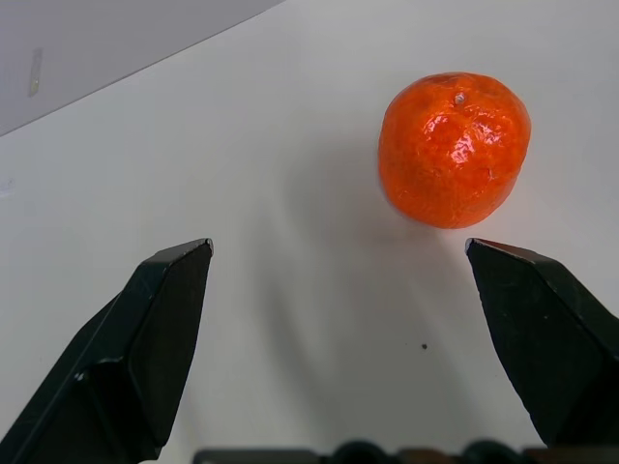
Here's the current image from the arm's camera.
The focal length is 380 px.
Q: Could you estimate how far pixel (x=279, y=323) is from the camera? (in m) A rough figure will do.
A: 0.20
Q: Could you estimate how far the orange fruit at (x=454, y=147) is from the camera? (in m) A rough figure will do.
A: 0.15
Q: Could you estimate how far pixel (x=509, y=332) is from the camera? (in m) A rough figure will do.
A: 0.08
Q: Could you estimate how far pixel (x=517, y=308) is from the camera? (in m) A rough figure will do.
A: 0.08
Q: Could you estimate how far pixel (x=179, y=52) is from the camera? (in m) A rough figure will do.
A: 0.31
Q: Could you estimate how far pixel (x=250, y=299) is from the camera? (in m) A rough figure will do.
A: 0.20
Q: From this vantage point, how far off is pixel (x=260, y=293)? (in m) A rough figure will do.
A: 0.20
